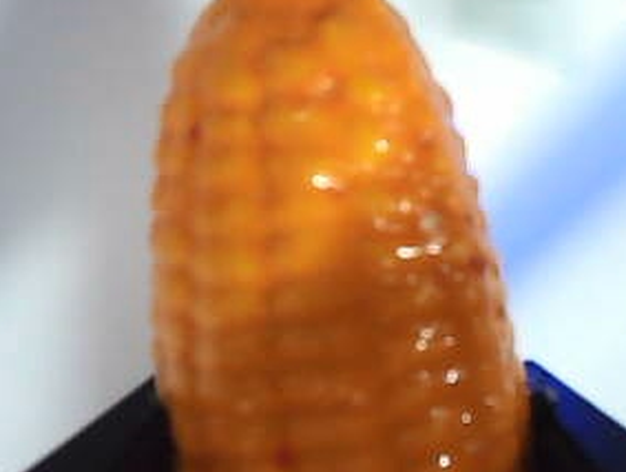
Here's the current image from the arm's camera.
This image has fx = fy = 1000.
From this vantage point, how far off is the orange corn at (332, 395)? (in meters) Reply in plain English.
Seen from the camera, the orange corn at (332, 395) lies at a depth of 0.102 meters.
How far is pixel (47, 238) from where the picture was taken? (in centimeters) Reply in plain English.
The distance from the camera to pixel (47, 238) is 19.6 centimeters.
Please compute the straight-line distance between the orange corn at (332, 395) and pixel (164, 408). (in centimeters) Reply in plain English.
The actual distance between the orange corn at (332, 395) and pixel (164, 408) is close to 2.4 centimeters.
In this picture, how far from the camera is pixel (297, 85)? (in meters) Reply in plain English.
Seen from the camera, pixel (297, 85) lies at a depth of 0.102 meters.
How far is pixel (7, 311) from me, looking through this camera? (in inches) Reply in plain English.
In this image, the depth of pixel (7, 311) is roughly 7.8 inches.
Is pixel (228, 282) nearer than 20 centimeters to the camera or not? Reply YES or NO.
YES
